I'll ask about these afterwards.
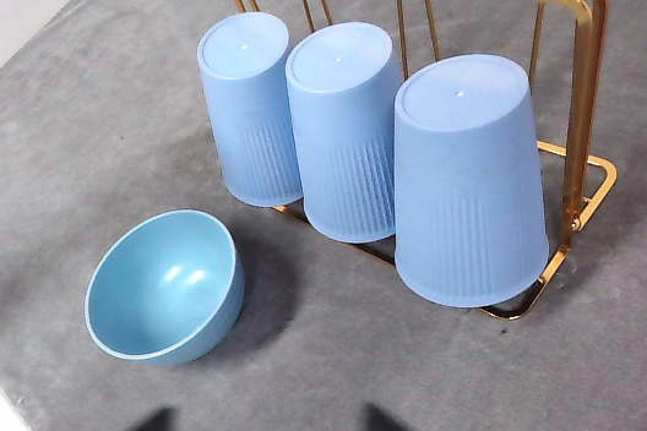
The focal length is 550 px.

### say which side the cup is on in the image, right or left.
Right

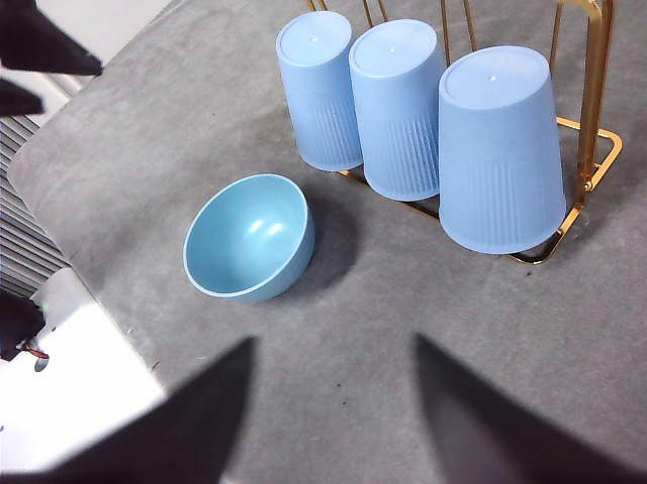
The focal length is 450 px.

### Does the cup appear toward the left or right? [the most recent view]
Right

